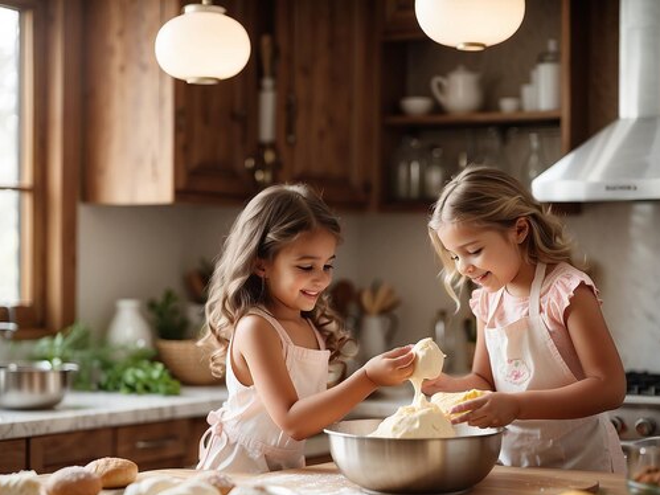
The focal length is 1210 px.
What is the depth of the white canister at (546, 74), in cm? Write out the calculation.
Opposite edges: (547, 39), (547, 110)
True span ≈ 26.4 cm
Apparent span = 110 − 39 = 71 px
Distance = focal length × true span / apparent span = 1210 × 26.4 / 71 = 449.9 cm
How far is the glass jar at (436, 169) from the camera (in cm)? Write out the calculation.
Opposite edges: (435, 145), (435, 199)
True span ≈ 21.3 cm
Apparent span = 199 − 145 = 54 px
Distance = focal length × true span / apparent span = 1210 × 21.3 / 54 = 477.3 cm
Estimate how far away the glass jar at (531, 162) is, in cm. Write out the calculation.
Opposite edges: (538, 133), (527, 187)
True span ≈ 20.7 cm
Apparent span = √((538 − 527)² + (187 − 133)²) = 55 px
Distance = focal length × true span / apparent span = 1210 × 20.7 / 55 = 455.4 cm
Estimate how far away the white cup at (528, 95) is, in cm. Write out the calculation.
Opposite edges: (528, 82), (529, 111)
True span ≈ 10.8 cm
Apparent span = √((529 − 528)² + (111 − 82)²) = 29 px
Distance = focal length × true span / apparent span = 1210 × 10.8 / 29 = 450.6 cm
